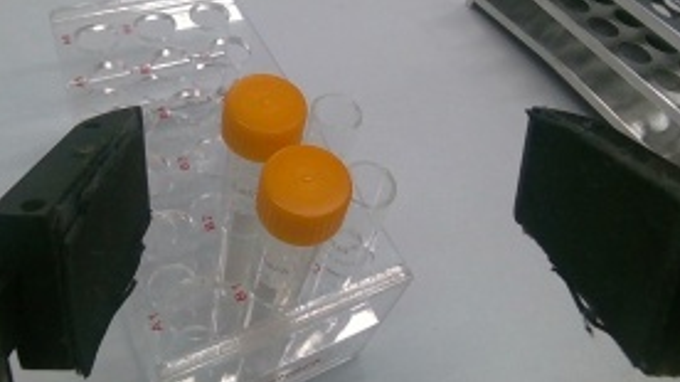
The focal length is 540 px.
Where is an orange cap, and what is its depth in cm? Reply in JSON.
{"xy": [306, 176], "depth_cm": 11.8}
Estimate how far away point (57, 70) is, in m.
0.30
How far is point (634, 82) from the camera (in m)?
0.29
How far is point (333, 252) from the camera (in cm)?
16.4
